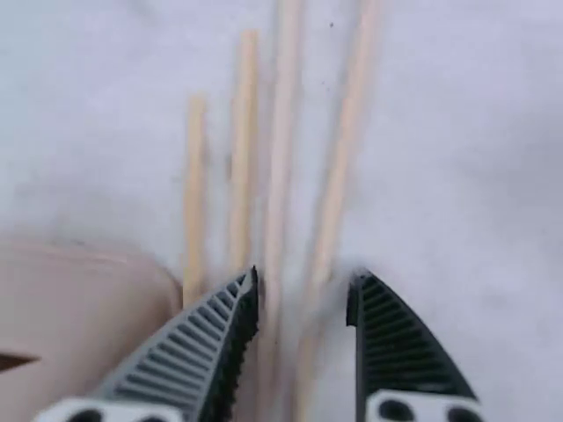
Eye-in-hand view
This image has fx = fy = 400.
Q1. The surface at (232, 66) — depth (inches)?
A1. around 4.8in

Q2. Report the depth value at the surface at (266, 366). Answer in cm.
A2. around 15.2cm

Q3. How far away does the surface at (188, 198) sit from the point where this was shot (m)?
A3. around 0.137m

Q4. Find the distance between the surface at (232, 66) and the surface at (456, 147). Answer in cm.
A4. around 7.3cm

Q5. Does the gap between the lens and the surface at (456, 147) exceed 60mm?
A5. yes

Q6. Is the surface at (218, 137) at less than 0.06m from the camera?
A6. no

